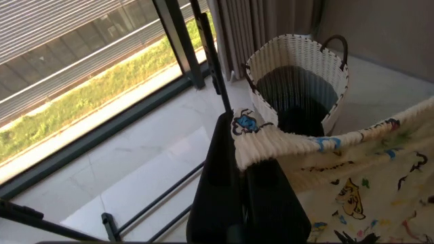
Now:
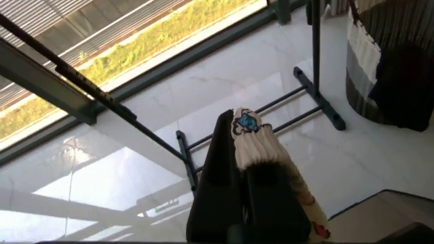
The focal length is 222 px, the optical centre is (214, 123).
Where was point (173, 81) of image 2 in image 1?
[96, 151]
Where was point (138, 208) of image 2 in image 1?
out of view
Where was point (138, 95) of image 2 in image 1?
[53, 177]
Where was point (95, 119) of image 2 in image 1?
out of view
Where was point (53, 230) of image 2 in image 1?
out of view
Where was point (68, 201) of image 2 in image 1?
out of view
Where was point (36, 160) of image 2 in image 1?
out of view
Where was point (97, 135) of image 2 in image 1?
out of view
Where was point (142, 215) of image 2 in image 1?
out of view
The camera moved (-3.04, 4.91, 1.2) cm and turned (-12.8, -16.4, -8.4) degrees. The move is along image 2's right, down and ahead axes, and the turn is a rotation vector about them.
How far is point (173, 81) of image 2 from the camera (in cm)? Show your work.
In image 1: (96, 151)
Lens distortion: small
Corrected for the turn = (96, 151) rotated by (12.8, 16.4, 8.4) degrees = (169, 89)
Disparity in y = 89 - 81 = 8 px, too small to triangulate
Estimated depth ≈ 131.4 cm
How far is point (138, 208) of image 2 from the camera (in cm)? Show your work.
In image 1: out of view, so can't triangulate
Estimated depth ≈ 104.2 cm
